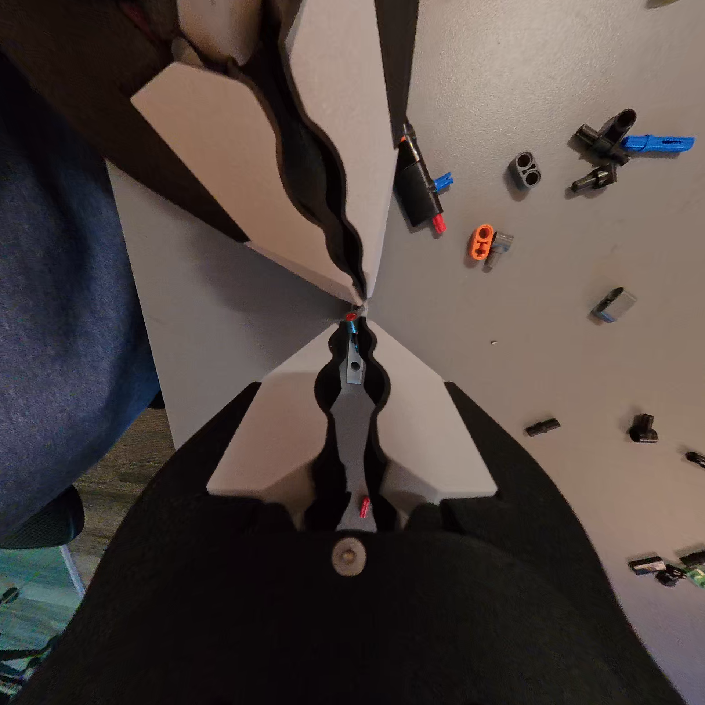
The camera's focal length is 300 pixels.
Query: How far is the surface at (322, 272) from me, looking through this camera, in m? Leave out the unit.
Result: 0.115
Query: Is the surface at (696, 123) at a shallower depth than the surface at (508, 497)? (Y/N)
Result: N
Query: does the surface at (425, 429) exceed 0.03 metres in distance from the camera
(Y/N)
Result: Y
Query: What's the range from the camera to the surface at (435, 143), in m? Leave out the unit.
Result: 0.135
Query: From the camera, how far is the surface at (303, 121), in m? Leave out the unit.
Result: 0.082
